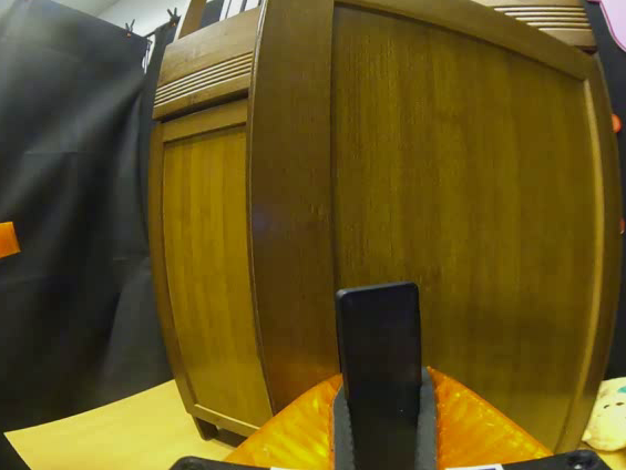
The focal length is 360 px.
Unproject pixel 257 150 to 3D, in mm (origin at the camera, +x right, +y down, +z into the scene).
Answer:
(-21, -34, 125)

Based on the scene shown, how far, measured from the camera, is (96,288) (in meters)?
0.898

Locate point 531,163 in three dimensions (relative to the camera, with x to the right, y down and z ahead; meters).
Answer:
(0.121, -0.046, 0.167)

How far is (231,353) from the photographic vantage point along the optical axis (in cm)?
39.3

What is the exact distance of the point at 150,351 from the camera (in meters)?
0.998

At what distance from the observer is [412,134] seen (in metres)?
0.145

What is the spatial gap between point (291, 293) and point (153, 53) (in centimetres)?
134.7

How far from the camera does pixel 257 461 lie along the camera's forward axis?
0.077 m

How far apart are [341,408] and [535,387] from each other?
17.3cm

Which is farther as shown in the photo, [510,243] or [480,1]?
[480,1]

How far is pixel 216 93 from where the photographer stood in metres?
0.360

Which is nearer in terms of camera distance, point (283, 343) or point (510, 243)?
point (283, 343)

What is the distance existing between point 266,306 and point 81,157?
42.53 inches

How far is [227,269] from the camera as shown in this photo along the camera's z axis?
380 millimetres

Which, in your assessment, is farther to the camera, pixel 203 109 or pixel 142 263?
pixel 142 263

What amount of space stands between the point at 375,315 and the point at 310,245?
0.039 meters

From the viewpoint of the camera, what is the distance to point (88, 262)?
2.915ft

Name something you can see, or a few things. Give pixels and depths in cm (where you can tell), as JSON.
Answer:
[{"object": "small plush toy", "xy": [623, 414], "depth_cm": 29.5}, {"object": "wooden floor", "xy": [113, 458]}]
